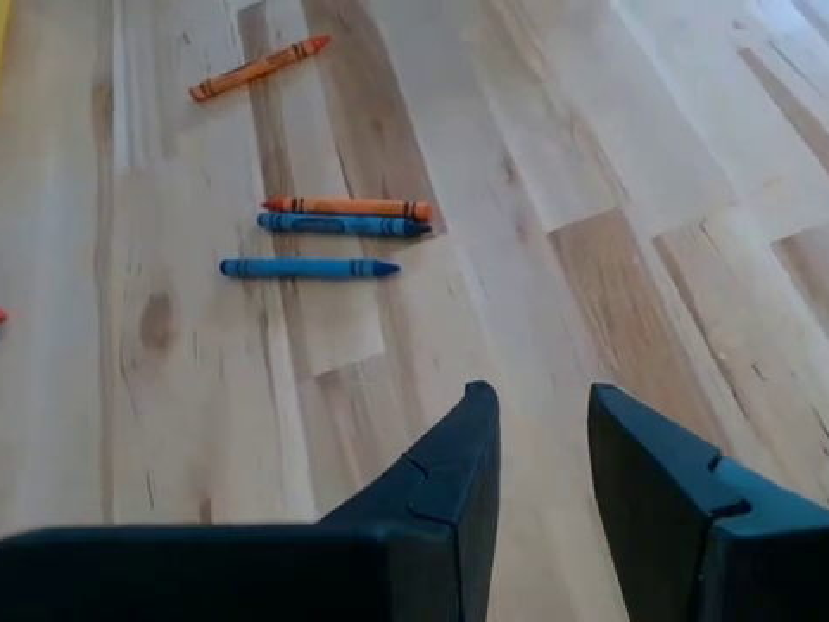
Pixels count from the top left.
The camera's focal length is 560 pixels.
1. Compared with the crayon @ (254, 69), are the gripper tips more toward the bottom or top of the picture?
Bottom
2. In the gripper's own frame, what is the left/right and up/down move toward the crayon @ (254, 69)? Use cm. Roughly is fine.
Left: 16 centimeters, up: 7 centimeters
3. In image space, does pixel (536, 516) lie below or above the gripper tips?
Below
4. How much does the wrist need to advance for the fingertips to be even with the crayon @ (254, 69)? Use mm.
Approx. 278 millimeters
